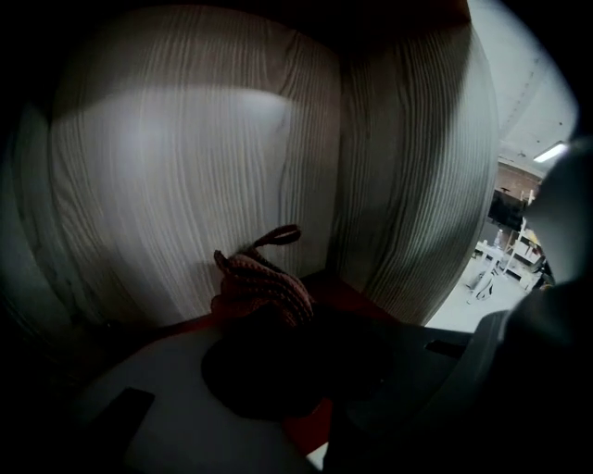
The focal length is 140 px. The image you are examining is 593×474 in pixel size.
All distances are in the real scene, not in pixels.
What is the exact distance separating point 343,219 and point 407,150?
0.089 metres

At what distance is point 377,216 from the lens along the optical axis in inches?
4.58

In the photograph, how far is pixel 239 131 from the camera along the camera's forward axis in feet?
0.261

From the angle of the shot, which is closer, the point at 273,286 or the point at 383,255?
the point at 273,286

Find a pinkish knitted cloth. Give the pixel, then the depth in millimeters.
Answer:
(262,281), 86 millimeters

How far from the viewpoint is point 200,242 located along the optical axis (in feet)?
0.303

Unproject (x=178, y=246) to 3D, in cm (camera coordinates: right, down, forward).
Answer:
(-8.5, 0.7, 8.3)

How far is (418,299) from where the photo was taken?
0.094 m

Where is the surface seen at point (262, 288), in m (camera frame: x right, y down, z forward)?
(-0.021, 0.033, 0.084)

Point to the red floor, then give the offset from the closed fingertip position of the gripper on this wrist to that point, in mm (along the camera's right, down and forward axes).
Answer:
(346, 294), offset (47, 12, 35)

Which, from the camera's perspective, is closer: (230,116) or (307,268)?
(230,116)

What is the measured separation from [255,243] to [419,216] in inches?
5.32

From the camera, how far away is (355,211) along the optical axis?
134mm

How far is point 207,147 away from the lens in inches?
2.86

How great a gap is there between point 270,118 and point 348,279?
6.96 inches

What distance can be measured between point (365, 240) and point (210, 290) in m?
0.153

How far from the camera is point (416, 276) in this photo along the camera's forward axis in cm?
9.5

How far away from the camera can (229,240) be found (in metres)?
0.105

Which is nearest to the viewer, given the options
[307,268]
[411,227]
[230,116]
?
[230,116]
